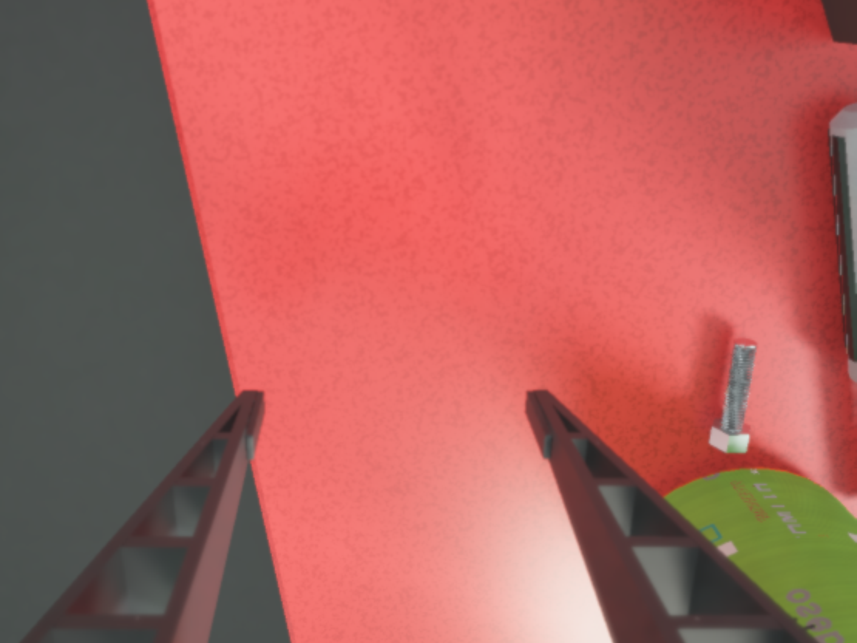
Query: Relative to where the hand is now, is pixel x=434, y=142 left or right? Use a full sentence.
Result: For alignment with pixel x=434, y=142, the direction of travel is right.
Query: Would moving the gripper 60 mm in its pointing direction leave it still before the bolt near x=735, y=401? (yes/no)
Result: no
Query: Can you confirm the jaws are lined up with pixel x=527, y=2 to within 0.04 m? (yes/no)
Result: no
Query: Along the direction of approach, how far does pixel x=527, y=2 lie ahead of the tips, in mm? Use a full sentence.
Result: The forward offset of pixel x=527, y=2 from the gripper's fingertips along the gripper's pointing direction is 31 mm.
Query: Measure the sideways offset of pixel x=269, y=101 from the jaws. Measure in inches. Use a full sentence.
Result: The side offset from the fingertips to pixel x=269, y=101 works out to 1.2 in left.
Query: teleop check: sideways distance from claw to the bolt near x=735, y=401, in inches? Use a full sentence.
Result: Relative to the jaws, the side-to-side position of the bolt near x=735, y=401 is 3.7 in right.
